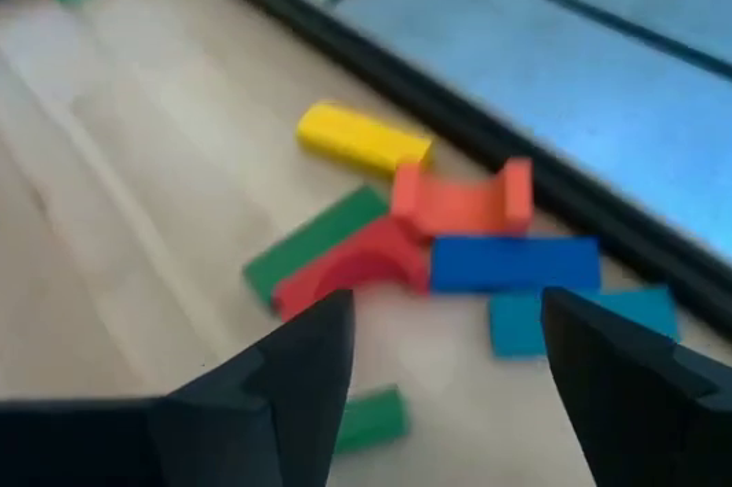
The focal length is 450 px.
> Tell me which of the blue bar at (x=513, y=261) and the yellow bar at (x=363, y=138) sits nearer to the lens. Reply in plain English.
The blue bar is closest.
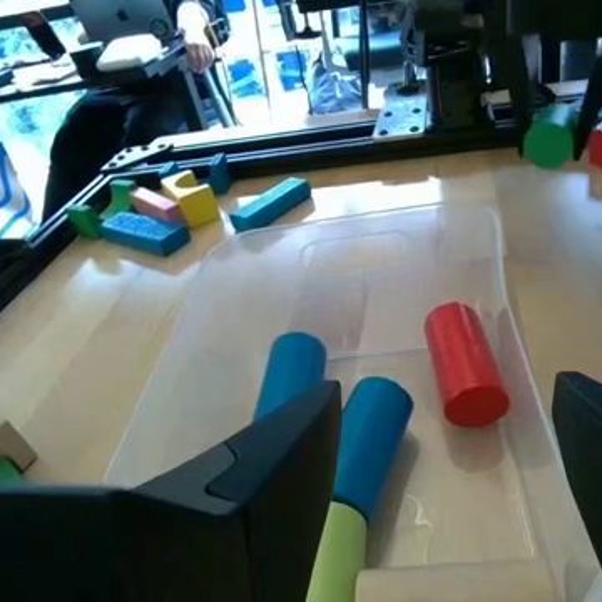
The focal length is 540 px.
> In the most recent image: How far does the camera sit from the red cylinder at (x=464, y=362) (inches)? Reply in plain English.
That's 9.7 in.
